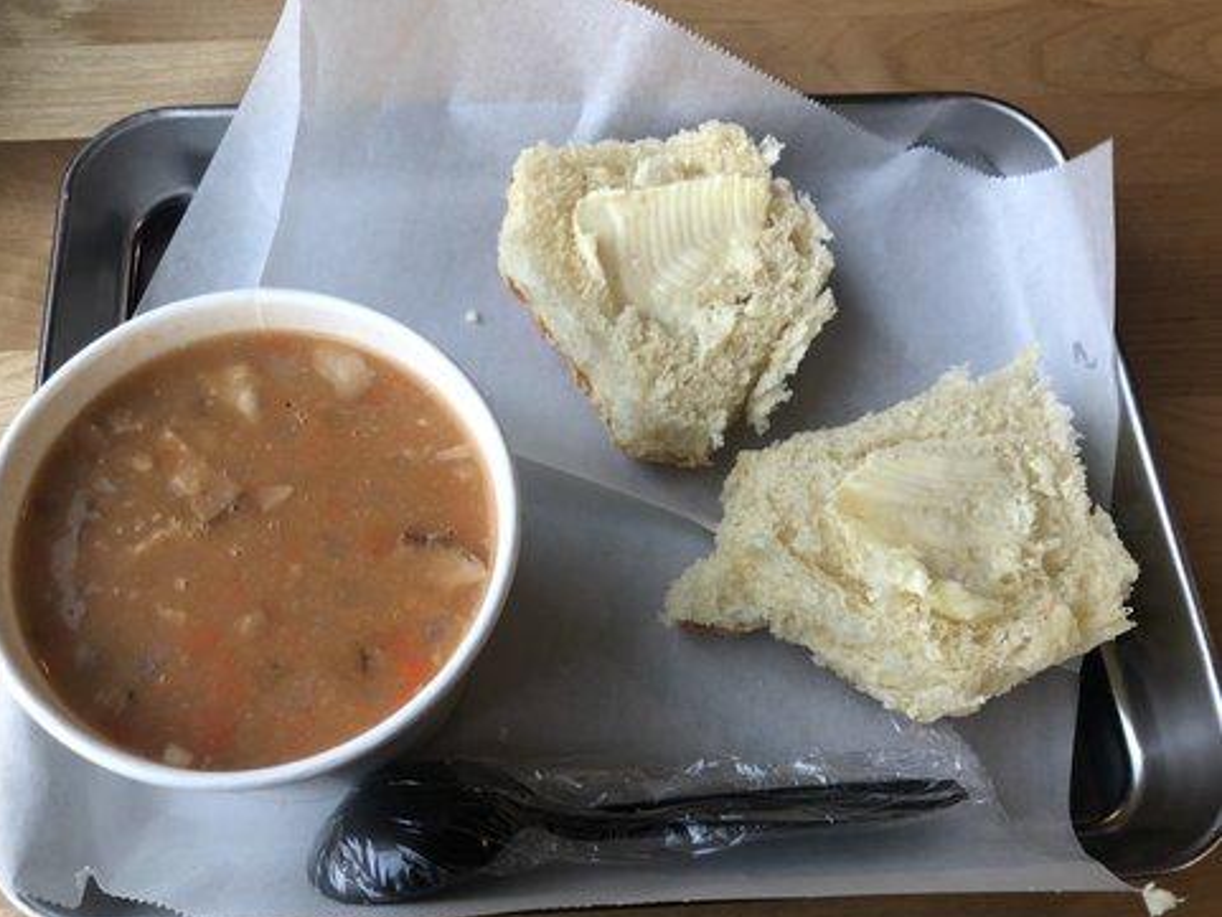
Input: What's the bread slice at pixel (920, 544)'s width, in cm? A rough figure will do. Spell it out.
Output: eight centimetres
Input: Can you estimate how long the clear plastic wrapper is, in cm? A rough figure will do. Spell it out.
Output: sixteen centimetres
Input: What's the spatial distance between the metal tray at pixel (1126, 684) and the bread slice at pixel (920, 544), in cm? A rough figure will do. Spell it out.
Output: seven centimetres
